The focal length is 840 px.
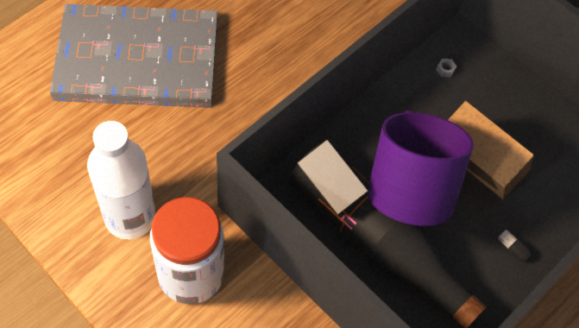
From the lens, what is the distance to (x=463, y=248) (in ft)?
2.924

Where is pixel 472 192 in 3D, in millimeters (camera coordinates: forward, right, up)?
(922, 200, -32)

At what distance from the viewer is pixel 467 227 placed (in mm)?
903

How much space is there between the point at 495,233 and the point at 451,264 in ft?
0.205

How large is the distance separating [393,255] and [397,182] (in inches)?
3.11

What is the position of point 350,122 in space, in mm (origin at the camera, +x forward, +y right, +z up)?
(954, 69, 47)

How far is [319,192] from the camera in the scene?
0.856 metres

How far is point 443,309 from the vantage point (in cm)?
85.9

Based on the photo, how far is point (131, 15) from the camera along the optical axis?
0.983 m

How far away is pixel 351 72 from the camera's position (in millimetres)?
894

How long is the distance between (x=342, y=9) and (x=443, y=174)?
1.080ft

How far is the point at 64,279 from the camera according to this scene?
0.849m

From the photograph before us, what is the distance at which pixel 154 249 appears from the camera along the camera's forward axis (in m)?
0.760

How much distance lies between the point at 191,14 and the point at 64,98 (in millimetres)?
179

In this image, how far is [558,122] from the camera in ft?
3.189

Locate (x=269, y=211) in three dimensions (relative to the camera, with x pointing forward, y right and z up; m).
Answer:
(0.784, -0.019, -0.045)
